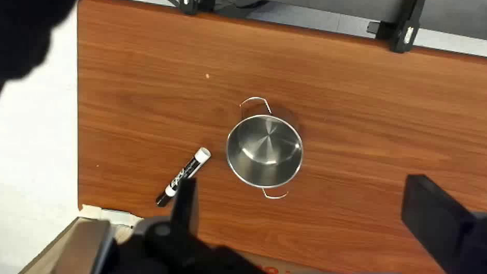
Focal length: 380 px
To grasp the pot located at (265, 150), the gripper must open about 10.1 cm.
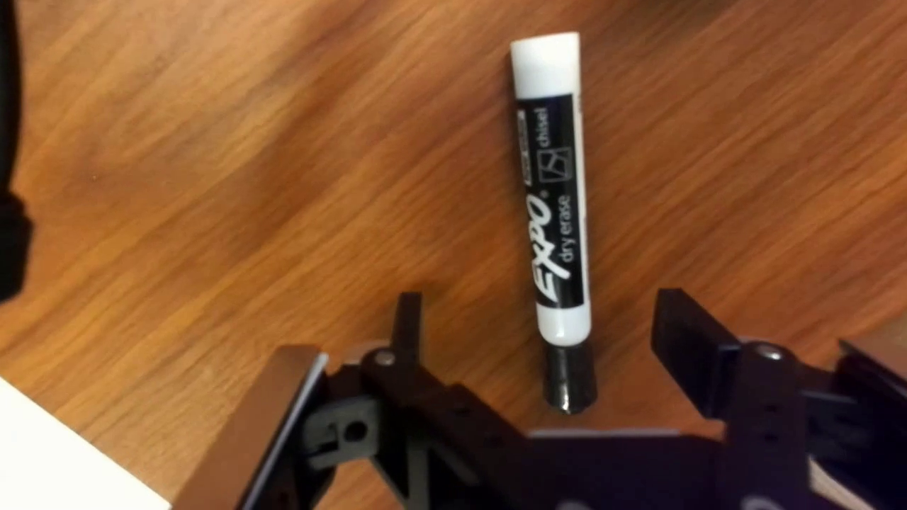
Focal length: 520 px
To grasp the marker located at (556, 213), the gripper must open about 1.6 cm.
